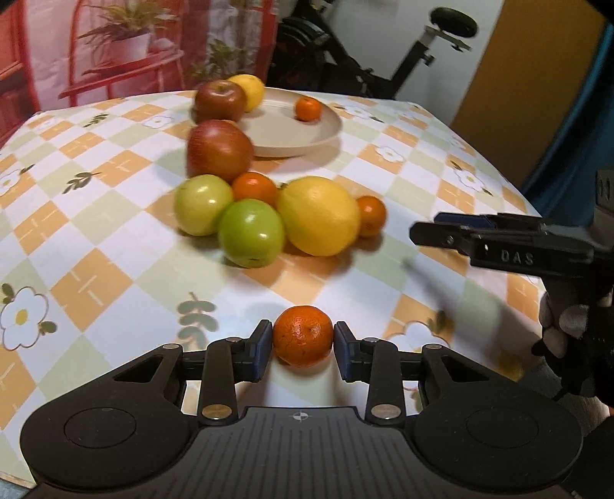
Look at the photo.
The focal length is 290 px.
[request] Let me check the distance from the large lemon at (319, 221) to the red apple at (219, 150). In m, please. A rough figure will do. Just the number.
[reply] 0.10
[request] Tell me if the small mandarin at (303, 335) is nearer to the camera than 0.3 m.
[reply] Yes
[request] Which sits closer to the camera, the large lemon at (319, 221) or pixel (409, 250), in this frame?
[reply] large lemon at (319, 221)
[request] I need to know if the beige plate at (292, 133) is closer than 0.2 m to the camera.
[reply] No
[request] What's the camera's distance to pixel (325, 231)? In m, please. A rough figure will do. Just the number.
[reply] 0.19
[request] the depth at the red apple at (219, 150)? In m, please. A rough figure will do. Just the number.
[reply] 0.21
[request] At what distance from the camera does pixel (430, 366) appear? In m, please. A rough figure will do. Just the number.
[reply] 0.08
[request] depth from camera for pixel (306, 285)
In m, please. A rough figure will do. Just the number.
[reply] 0.21
